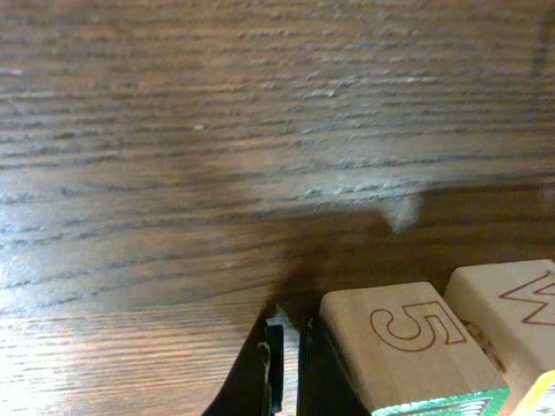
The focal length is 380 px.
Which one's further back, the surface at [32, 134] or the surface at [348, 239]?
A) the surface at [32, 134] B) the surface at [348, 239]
B) the surface at [348, 239]
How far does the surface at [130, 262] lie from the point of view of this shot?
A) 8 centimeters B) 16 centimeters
A) 8 centimeters
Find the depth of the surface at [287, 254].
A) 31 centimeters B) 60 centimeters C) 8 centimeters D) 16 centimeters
C) 8 centimeters
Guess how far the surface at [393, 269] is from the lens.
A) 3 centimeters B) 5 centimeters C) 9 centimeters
C) 9 centimeters
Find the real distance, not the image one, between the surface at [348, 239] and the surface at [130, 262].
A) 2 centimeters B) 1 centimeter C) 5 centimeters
C) 5 centimeters
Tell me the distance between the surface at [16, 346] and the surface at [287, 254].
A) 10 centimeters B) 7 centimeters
B) 7 centimeters
